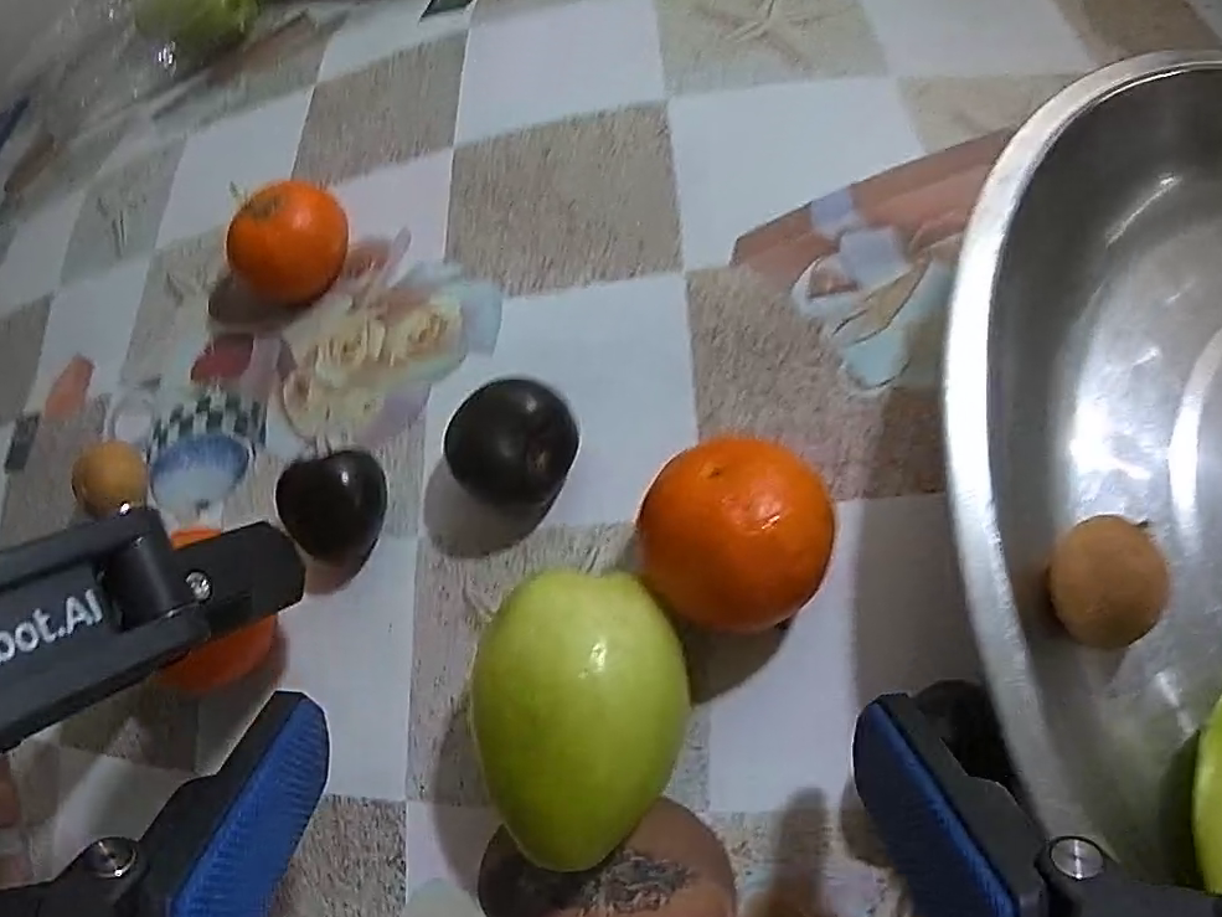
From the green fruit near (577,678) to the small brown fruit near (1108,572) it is 0.095 m.
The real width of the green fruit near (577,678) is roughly 0.037 m.
